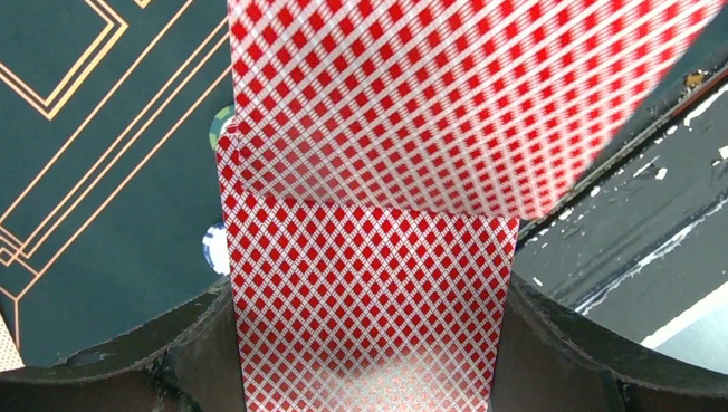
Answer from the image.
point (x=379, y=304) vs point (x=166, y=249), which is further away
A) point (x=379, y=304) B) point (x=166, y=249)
B)
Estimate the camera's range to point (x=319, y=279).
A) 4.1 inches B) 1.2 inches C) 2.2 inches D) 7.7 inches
A)
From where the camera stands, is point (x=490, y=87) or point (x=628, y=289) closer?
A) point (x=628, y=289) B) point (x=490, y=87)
B)
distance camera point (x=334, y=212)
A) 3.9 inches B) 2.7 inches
A)
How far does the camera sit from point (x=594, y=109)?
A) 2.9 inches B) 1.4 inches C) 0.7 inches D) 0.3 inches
A)
